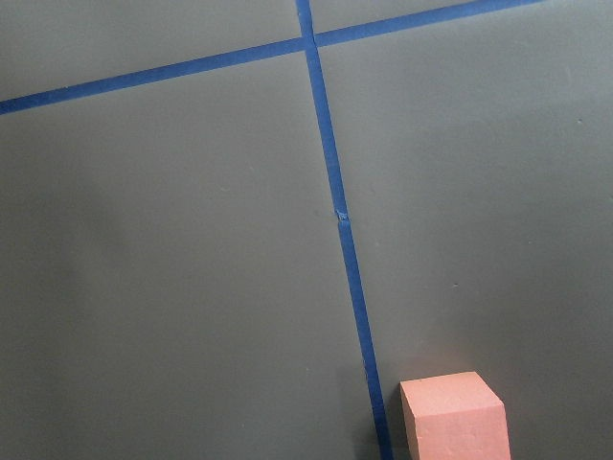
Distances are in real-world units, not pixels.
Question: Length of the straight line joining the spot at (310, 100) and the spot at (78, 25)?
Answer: 18.4 centimetres.

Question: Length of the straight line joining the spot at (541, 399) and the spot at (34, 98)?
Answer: 46.1 centimetres.

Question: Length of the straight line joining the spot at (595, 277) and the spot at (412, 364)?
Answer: 15.7 centimetres.

